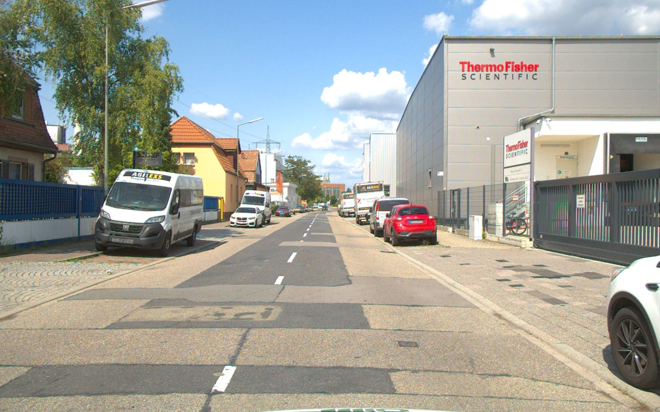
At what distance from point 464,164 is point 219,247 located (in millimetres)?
17076

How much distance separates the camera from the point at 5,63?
1430cm

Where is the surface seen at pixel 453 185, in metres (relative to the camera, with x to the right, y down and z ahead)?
(6.82, -0.97, 31.92)

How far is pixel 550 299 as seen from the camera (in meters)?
9.00

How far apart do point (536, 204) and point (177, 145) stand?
35019 mm

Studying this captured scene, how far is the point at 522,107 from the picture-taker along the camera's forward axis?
104 feet

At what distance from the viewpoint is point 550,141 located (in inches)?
1242

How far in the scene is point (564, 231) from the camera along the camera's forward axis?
16459 mm

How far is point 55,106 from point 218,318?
1965cm

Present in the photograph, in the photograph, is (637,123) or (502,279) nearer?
(502,279)

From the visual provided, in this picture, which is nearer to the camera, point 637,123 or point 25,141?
point 25,141

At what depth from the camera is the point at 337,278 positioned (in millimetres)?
11402

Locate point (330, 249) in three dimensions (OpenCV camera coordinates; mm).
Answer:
(-180, 1530, 19110)

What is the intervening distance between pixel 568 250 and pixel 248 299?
11569mm

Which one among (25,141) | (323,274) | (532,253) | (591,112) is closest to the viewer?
(323,274)

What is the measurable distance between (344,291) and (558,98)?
2641 cm

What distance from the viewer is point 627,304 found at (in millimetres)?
5210

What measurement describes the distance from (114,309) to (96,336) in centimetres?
179

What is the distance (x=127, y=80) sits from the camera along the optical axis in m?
23.4

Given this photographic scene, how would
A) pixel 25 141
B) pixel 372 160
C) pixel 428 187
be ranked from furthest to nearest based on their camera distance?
1. pixel 372 160
2. pixel 428 187
3. pixel 25 141

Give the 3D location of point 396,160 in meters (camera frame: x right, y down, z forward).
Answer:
(8.52, -5.64, 77.34)

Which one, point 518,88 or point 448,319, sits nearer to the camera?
point 448,319

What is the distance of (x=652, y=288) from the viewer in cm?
468
